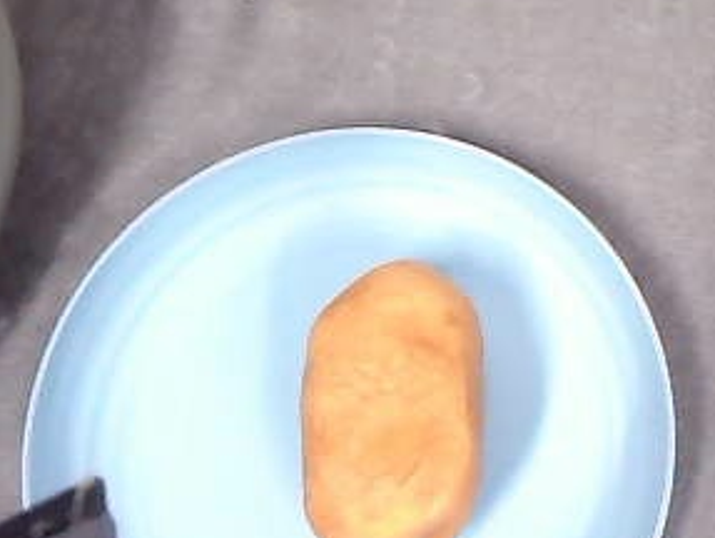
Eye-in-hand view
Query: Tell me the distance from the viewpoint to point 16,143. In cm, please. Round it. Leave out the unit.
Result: 39
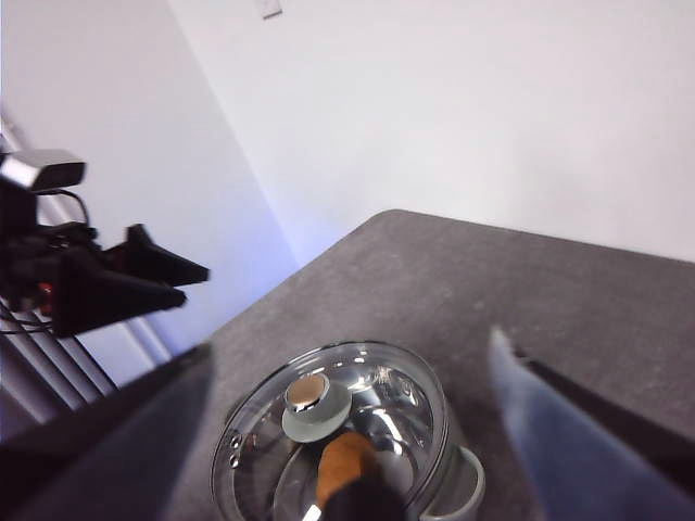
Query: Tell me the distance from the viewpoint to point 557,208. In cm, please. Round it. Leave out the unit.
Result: 81
